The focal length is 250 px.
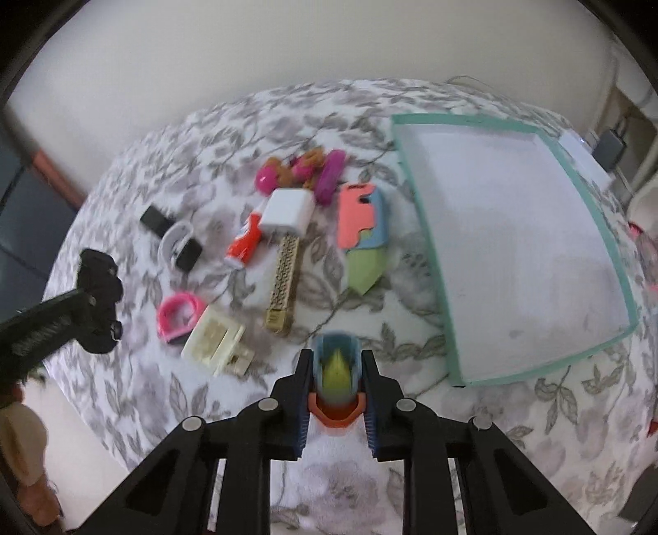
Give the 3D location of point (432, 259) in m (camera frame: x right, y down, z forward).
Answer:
(0.078, -0.024, 0.188)

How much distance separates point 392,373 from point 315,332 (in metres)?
0.067

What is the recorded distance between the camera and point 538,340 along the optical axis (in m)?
0.154

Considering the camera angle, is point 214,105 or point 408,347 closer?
point 408,347

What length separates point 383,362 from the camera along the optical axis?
178 millimetres

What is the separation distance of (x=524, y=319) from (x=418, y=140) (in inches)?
9.12

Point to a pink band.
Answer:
(179, 317)

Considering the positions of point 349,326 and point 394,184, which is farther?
point 394,184

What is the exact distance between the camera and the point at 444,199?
8.59 inches

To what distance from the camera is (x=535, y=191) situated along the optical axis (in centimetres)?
20.4

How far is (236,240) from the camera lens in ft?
0.723

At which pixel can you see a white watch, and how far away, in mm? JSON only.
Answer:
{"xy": [181, 245], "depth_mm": 220}

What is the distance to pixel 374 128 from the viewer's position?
280 mm

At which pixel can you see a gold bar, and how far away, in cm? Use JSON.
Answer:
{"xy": [284, 284], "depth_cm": 19.4}

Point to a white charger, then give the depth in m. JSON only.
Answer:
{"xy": [288, 212], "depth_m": 0.214}

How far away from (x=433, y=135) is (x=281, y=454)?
13.44 inches

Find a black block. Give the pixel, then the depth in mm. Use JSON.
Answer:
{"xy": [154, 218], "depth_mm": 241}

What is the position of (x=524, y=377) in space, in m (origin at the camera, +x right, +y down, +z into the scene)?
(0.150, 0.069, 0.147)

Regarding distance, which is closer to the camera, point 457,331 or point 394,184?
point 457,331

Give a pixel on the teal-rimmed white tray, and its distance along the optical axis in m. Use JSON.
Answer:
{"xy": [524, 254], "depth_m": 0.183}

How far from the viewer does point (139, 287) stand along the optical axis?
0.827 ft

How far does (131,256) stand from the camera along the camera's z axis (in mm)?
279

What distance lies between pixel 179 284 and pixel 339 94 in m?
0.386
